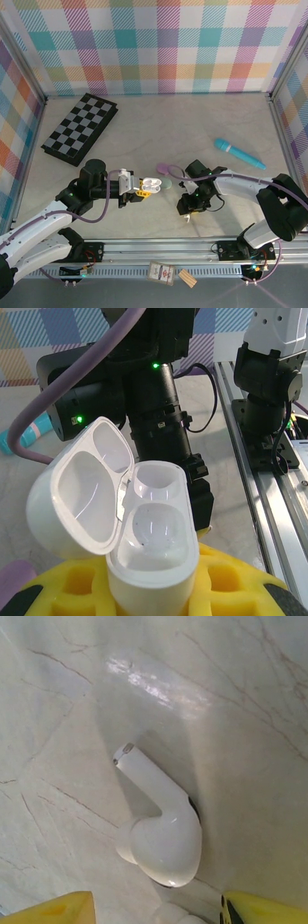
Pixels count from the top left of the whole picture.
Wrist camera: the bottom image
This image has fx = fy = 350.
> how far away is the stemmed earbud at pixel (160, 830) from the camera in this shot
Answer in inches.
Estimated at 3.1 inches.
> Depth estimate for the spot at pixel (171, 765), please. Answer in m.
0.079 meters.
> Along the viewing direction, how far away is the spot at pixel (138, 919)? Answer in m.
Looks like 0.114 meters.
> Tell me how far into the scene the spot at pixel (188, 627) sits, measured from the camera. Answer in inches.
Its depth is about 2.5 inches.
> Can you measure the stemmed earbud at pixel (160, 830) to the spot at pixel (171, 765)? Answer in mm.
Straight line: 15 millimeters.
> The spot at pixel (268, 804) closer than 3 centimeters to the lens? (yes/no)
No.
